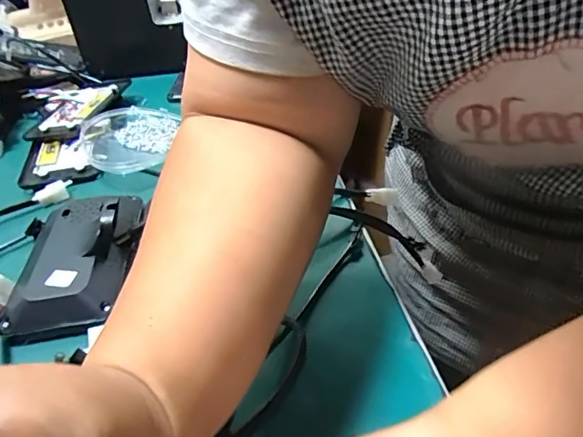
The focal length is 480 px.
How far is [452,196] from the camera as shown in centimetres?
40.4

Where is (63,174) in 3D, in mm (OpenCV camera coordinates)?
(-259, -51, 546)

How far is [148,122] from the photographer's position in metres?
0.617

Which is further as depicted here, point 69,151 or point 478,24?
point 69,151

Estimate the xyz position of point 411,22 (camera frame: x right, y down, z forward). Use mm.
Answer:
(55, -89, 212)

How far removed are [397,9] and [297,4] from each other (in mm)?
57

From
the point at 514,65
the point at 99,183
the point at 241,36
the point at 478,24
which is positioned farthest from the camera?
the point at 99,183

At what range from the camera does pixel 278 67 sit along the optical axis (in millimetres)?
263

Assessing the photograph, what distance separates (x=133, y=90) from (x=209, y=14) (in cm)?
48.0

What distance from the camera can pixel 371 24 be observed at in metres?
0.223

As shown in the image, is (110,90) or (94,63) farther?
(94,63)

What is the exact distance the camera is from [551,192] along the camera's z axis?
0.300 metres

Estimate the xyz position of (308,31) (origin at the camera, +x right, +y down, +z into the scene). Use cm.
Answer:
(0.9, -9.9, 24.6)

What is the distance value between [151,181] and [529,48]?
433 mm

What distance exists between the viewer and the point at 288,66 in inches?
10.41

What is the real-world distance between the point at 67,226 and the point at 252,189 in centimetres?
26.5

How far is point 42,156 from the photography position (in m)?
0.580

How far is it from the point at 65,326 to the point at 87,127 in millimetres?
305

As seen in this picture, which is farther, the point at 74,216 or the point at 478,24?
the point at 74,216

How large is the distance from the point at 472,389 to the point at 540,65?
0.143 m

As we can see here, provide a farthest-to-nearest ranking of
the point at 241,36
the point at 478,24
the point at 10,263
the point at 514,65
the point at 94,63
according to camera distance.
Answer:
the point at 94,63, the point at 10,263, the point at 241,36, the point at 514,65, the point at 478,24

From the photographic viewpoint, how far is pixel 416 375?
313mm

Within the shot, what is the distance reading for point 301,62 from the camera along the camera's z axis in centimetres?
26.6
